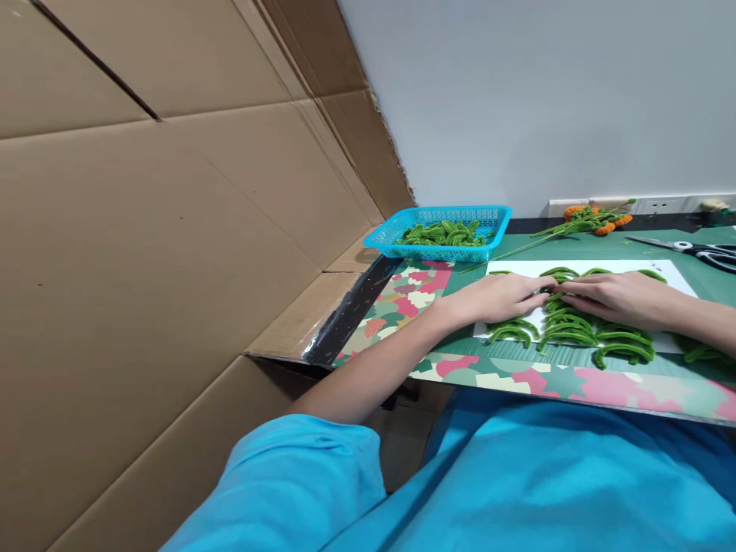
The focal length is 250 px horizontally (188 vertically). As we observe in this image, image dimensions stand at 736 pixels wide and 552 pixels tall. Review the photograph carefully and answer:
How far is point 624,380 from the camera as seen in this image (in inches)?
7.37

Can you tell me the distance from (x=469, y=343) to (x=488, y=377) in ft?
0.20

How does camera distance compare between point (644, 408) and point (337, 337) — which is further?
point (337, 337)

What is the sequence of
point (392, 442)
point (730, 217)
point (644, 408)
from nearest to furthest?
point (644, 408)
point (730, 217)
point (392, 442)

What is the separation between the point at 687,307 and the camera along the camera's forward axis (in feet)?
0.52

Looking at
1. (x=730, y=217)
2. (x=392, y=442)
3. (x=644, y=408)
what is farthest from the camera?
(x=392, y=442)

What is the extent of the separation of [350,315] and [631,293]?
16.02 inches

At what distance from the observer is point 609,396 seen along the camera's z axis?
0.18 metres

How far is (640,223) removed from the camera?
358mm

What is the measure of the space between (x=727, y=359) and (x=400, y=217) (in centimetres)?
62.9

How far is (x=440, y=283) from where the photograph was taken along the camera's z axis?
427 millimetres

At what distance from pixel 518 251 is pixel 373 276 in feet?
0.98

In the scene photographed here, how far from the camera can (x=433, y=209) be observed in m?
0.59

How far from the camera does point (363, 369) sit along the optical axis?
287mm

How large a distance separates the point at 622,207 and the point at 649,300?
34.8cm

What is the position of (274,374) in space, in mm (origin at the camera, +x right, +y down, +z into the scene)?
(-146, 223, 504)

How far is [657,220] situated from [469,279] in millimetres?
449

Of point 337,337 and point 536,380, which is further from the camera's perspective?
point 337,337

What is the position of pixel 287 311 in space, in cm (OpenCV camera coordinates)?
(-13.0, 8.3, 51.3)

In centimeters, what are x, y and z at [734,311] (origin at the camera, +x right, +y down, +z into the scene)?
(34.4, 4.8, 13.3)

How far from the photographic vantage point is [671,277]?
0.778 feet

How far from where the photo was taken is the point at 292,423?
11.35 inches

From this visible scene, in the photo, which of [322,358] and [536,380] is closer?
[536,380]
